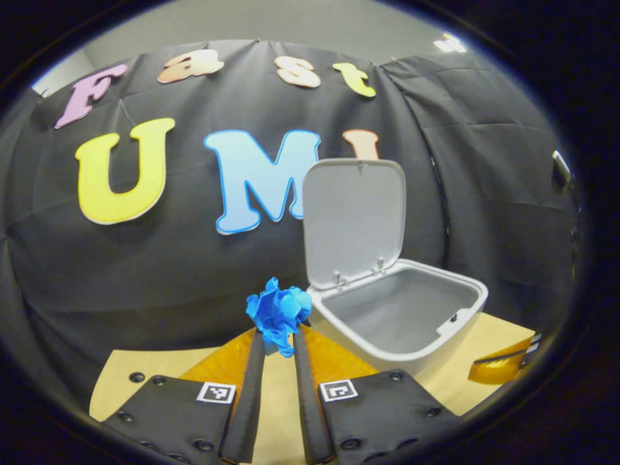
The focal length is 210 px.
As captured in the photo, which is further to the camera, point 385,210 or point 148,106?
point 148,106

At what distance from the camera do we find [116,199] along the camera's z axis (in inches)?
18.13

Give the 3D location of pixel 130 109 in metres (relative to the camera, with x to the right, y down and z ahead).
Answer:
(-0.660, -0.573, 0.432)

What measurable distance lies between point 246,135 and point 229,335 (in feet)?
2.856

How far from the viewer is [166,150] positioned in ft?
1.754

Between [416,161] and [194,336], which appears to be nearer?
[194,336]

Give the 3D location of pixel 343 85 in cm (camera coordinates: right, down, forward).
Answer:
(23.3, -87.9, 83.2)

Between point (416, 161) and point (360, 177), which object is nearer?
point (360, 177)

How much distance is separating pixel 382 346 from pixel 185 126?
37.41 inches

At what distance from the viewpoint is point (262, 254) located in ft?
2.322

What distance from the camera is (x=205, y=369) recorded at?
6.9 centimetres

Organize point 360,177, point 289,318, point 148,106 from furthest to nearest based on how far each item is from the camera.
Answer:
point 148,106 > point 360,177 > point 289,318

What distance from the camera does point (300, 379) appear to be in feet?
0.227

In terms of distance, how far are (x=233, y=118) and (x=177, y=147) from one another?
9.50 inches

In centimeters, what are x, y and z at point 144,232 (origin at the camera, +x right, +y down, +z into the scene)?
(-54.0, -0.1, 52.2)

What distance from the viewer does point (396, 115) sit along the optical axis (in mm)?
831

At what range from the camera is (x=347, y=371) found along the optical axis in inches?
3.01

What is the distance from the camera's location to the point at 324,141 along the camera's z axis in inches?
31.08

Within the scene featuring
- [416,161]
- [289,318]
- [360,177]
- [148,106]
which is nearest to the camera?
[289,318]

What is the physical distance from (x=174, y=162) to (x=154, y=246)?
1.101 ft

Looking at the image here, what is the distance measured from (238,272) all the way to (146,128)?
70.9 centimetres

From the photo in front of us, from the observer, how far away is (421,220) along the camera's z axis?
2.701 feet

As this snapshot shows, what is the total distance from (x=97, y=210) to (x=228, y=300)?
0.622 m
